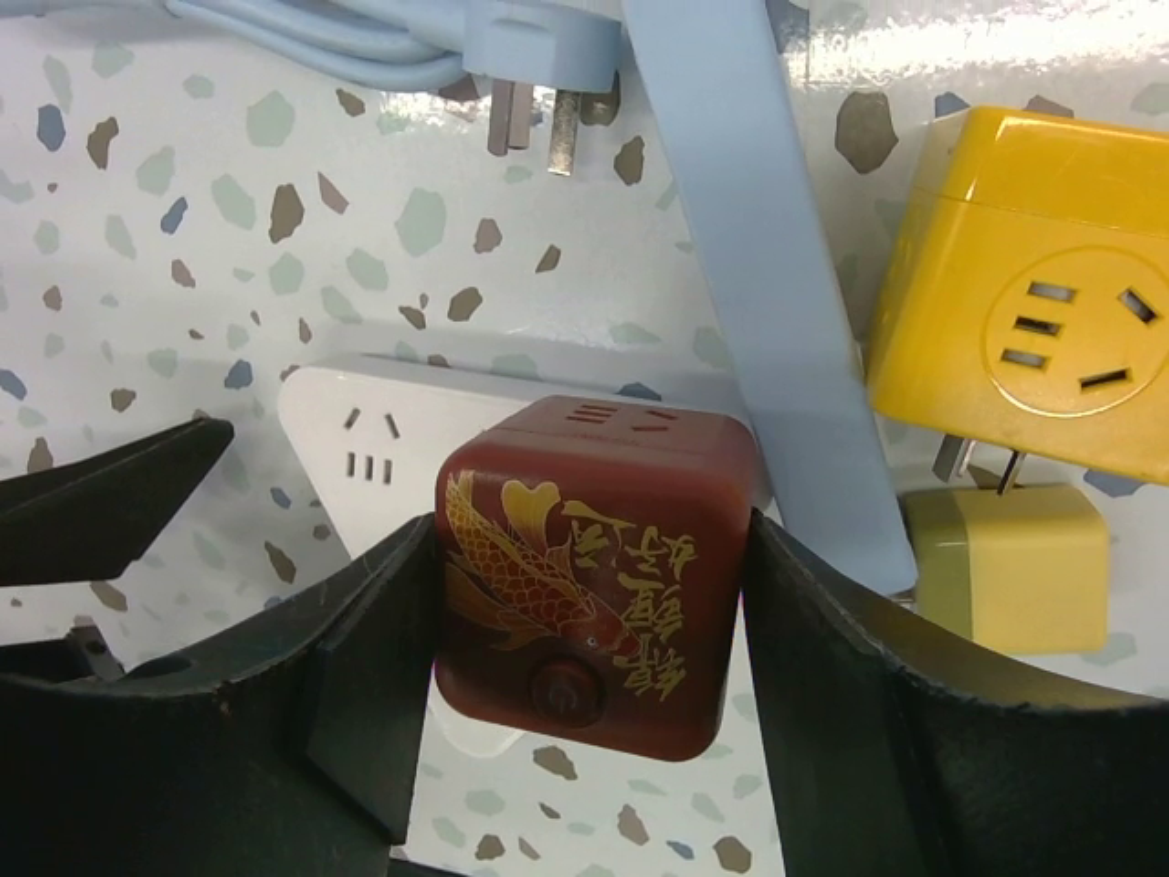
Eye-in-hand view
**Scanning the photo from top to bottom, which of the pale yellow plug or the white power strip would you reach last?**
the pale yellow plug

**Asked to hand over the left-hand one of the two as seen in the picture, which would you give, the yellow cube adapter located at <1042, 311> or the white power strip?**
the white power strip

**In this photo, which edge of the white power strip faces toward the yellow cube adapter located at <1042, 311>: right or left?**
right

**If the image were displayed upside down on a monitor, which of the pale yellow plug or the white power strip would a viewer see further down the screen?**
the white power strip

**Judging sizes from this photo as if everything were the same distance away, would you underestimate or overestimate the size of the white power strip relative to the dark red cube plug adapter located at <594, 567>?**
underestimate

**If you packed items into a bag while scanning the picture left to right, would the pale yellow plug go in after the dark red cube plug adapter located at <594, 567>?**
yes

